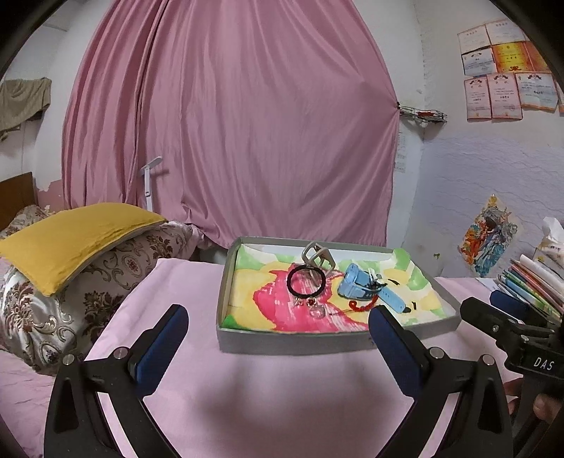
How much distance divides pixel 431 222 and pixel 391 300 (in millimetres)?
1141

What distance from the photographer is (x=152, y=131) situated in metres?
1.045

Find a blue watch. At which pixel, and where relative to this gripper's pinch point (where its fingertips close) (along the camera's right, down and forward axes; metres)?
(366, 287), offset (0.127, 0.025, 0.162)

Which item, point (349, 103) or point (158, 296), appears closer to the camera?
point (158, 296)

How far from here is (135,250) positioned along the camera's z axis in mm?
598

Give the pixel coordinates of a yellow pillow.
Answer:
(73, 236)

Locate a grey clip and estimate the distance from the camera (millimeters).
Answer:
[317,255], 312 millimeters

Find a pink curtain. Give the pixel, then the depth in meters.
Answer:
(229, 123), 1.078 meters

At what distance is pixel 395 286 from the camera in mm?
350

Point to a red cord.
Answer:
(361, 305)

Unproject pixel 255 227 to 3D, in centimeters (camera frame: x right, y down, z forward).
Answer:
(-14.5, -11.1, 131.8)

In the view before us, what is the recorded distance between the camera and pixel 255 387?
16.4 centimetres

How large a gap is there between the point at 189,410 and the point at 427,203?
1488mm

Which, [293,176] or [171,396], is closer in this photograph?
[171,396]

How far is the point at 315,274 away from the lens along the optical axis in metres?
0.314

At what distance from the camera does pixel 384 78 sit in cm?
91.9

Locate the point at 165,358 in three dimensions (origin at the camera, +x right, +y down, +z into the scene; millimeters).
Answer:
(-50, 50, 77)

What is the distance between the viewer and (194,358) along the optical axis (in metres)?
0.182

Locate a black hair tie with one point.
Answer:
(305,280)

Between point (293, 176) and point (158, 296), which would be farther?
point (293, 176)

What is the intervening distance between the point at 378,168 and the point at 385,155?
0.102 m

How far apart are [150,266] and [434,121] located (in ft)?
5.613

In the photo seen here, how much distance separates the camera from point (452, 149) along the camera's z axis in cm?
85.8
